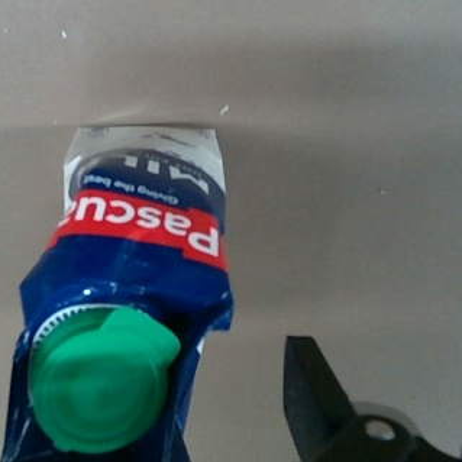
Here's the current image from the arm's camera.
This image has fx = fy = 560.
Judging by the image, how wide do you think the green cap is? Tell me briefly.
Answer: It measures about 3.1 cm.
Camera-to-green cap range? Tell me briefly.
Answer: 12.5 cm or so.
